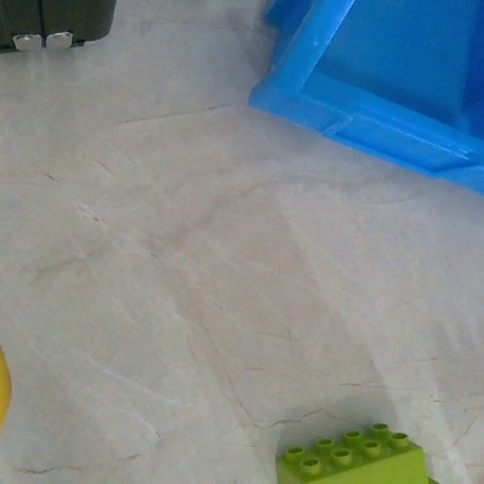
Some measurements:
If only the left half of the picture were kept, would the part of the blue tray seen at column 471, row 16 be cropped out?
Yes.

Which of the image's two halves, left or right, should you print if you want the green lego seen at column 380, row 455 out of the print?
Left.

